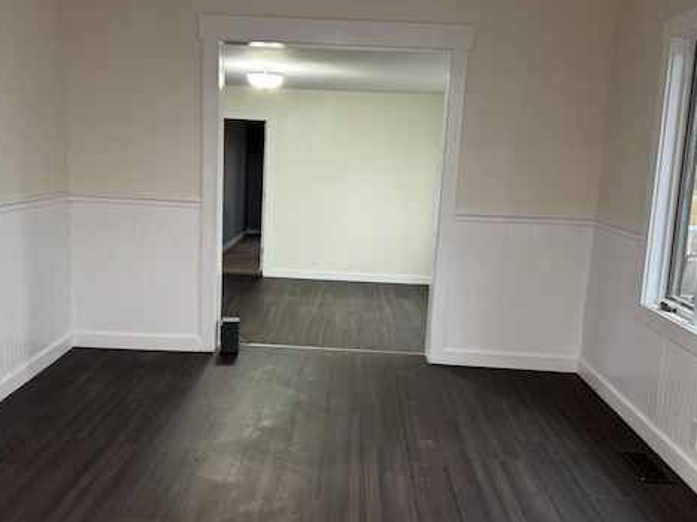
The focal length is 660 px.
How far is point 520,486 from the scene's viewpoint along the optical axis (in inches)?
118

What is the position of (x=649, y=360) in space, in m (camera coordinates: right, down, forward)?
(1.60, 0.53, 3.59)

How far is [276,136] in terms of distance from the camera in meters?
8.18

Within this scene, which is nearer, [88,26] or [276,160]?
[88,26]

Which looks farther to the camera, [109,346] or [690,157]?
[109,346]

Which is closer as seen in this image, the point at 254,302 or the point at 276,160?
the point at 254,302

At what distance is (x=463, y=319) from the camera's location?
472 cm

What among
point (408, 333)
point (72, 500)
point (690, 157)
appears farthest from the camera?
point (408, 333)

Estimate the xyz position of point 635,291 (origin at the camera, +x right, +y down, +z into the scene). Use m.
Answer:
(1.63, 0.18, 3.84)

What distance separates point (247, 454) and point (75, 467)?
777 mm

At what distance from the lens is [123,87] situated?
4441 millimetres

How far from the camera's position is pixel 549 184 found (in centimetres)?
458

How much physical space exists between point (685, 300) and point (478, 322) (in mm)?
1500

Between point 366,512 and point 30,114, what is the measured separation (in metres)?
3.03

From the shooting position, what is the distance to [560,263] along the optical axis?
4.64 metres

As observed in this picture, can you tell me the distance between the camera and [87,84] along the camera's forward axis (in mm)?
4436

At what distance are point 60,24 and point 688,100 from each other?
12.5 ft

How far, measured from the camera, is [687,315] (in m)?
3.36

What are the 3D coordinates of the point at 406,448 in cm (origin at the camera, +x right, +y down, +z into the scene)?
(29, 94, 333)

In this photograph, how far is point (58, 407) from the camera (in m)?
3.58

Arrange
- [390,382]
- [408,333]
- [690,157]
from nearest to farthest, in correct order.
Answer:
[690,157]
[390,382]
[408,333]

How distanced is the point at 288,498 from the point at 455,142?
271 cm

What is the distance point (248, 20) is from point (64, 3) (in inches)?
48.1
